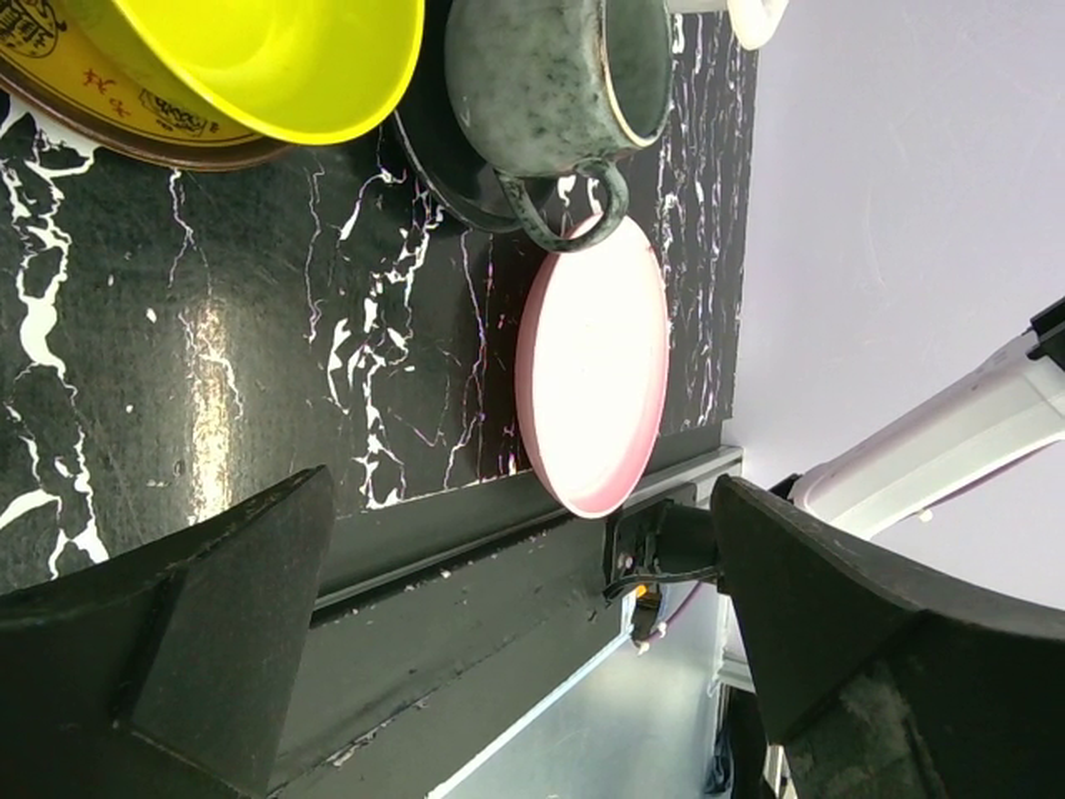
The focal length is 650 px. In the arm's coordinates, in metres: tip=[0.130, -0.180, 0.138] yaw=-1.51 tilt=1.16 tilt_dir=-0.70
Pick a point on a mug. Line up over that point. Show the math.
Mug: pixel (533, 84)
Spot straight below the gripper: (196, 429)
Gap right in the image ≈ 0.108 m
Gap up in the image ≈ 0.132 m
Image right, in the arm's axes = (cos(yaw), sin(yaw)) = (cos(-1.51), sin(-1.51)) = (0.061, -0.998)
Image up, in the arm's axes = (-sin(yaw), cos(yaw)) = (0.998, 0.061)
Move = gap right × image right + gap up × image up = 0.108 × (0.061, -0.998) + 0.132 × (0.998, 0.061) = (0.138, -0.100) m
Target = tip + move = (0.130, -0.180) + (0.138, -0.100) = (0.268, -0.280) m
Length of the move = √(0.138² + (-0.100)²) = 0.170 m
Lined up to begin with (within 0.02 m)? 0.170 ≥ 0.02, so no
